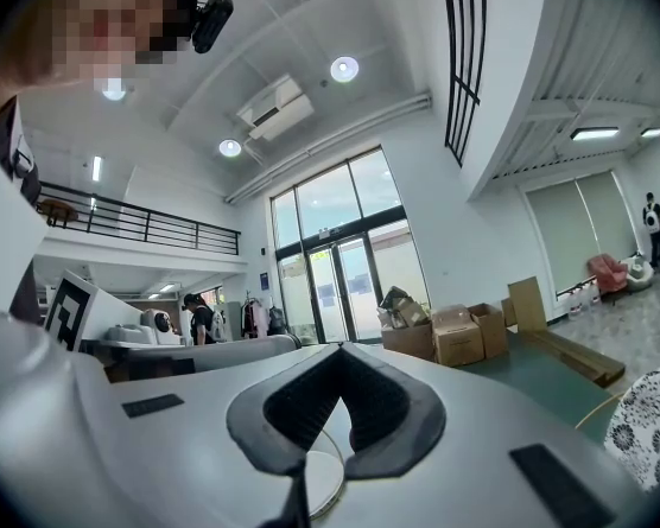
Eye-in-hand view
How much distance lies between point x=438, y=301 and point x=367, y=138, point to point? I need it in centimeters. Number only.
379.4
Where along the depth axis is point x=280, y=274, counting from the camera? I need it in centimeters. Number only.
467.4
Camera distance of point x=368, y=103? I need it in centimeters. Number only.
338.4
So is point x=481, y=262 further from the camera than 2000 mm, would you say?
yes
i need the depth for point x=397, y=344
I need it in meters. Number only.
2.524
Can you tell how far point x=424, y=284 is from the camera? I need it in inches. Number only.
124.0
